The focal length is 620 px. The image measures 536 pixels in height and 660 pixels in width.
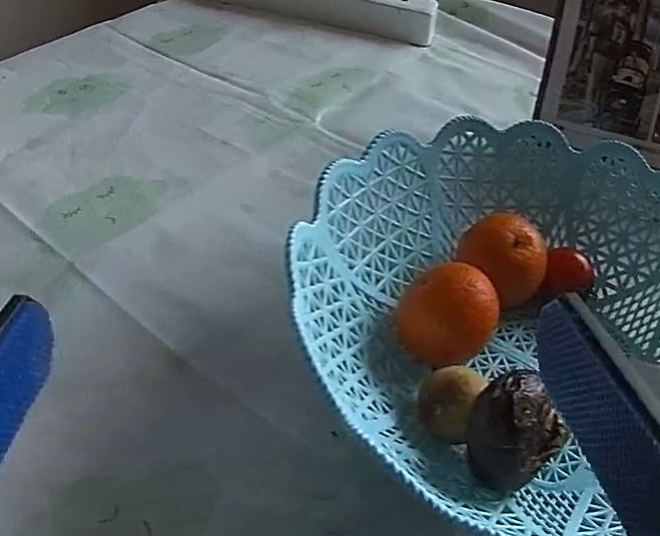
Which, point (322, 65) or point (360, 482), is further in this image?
point (322, 65)

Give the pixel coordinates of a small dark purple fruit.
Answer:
(515, 425)

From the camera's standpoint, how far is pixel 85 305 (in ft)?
0.761

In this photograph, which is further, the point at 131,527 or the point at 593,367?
the point at 131,527

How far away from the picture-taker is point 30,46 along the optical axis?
0.673 meters

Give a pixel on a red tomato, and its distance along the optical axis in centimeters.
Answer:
(566, 268), 25.3 centimeters

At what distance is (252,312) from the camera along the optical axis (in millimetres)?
245

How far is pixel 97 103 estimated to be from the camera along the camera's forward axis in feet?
1.131

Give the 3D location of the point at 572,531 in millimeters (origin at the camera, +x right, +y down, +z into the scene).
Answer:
(74, 85, 168)

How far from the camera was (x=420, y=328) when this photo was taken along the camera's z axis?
0.217 m

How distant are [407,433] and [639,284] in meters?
0.142

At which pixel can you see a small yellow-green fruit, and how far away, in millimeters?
(444, 400), 199 millimeters

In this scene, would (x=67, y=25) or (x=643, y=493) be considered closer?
(x=643, y=493)

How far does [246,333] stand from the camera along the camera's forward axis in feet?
0.776

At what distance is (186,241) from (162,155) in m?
0.069

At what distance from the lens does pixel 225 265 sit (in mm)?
261

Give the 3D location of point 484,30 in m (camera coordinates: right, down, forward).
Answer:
(0.142, -0.207, 0.508)

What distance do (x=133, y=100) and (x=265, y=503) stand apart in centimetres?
26.3

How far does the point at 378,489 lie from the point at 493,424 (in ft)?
0.150

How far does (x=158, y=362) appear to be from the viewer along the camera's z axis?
22.0cm
